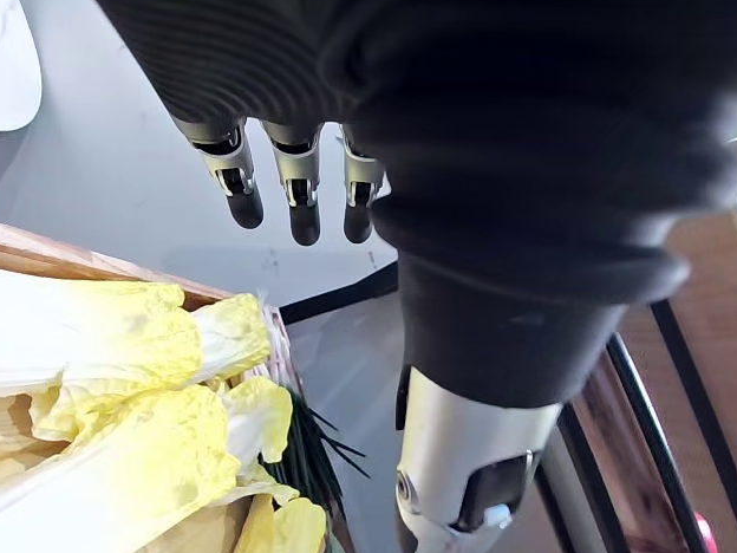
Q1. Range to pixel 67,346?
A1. 20.7 cm

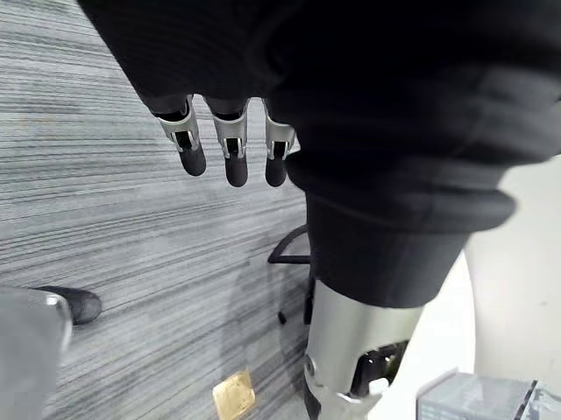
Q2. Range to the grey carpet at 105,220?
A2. 52.6 cm

